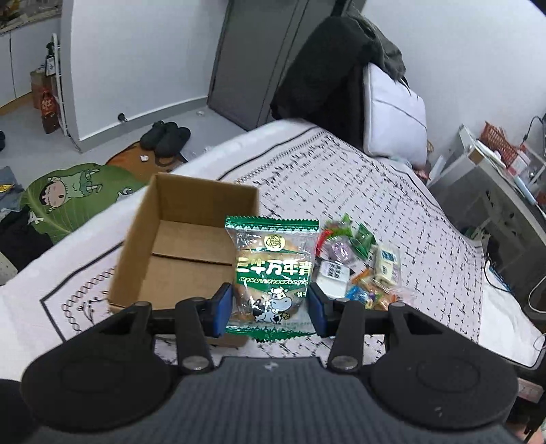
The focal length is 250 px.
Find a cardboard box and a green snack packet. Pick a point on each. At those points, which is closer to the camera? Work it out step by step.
Cardboard box: pixel (179, 248), depth ≈ 35.1 cm
Green snack packet: pixel (275, 250), depth ≈ 13.6 cm
Comparison: 13.6 < 35.1
Closer to the camera: green snack packet
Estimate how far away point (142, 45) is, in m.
0.88
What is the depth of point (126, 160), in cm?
102.7
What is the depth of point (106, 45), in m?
0.72
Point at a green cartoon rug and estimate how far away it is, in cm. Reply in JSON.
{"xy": [63, 199], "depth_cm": 79.5}
